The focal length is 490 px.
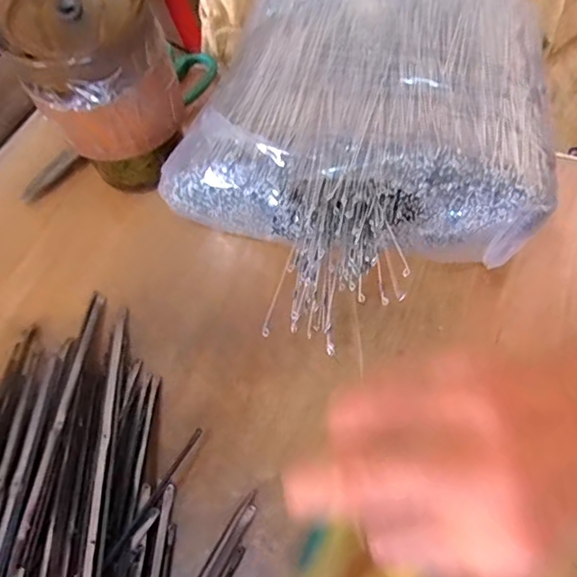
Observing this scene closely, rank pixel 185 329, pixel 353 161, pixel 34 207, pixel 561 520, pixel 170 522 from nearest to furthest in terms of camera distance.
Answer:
pixel 561 520
pixel 170 522
pixel 353 161
pixel 185 329
pixel 34 207

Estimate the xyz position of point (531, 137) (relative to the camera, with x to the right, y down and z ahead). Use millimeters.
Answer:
(135, -83, 275)

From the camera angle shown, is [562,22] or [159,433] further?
[562,22]

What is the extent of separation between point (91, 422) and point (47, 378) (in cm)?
4.4

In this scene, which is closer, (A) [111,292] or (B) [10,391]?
(B) [10,391]

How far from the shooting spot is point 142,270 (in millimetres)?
351

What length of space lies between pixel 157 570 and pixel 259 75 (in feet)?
0.96

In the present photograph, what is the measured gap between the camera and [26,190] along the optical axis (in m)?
0.39

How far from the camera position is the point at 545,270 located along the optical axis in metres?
0.31

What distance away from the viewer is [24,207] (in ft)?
1.27

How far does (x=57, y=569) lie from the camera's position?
0.731 ft

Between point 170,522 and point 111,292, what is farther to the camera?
point 111,292

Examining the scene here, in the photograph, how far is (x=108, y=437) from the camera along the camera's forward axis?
265 mm

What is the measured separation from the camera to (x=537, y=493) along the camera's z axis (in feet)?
0.45

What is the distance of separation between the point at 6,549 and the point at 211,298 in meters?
0.17

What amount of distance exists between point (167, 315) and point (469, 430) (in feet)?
0.73

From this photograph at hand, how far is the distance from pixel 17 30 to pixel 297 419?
262 millimetres

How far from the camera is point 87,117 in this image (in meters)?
0.32

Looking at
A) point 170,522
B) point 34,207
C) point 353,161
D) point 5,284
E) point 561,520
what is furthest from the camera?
point 34,207

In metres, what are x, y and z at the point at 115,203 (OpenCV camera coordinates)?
(-0.123, -0.059, 0.381)

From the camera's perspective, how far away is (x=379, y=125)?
29.2 centimetres

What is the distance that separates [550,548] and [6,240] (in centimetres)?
37.9

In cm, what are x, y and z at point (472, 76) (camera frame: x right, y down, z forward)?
(10.8, -12.3, 29.8)
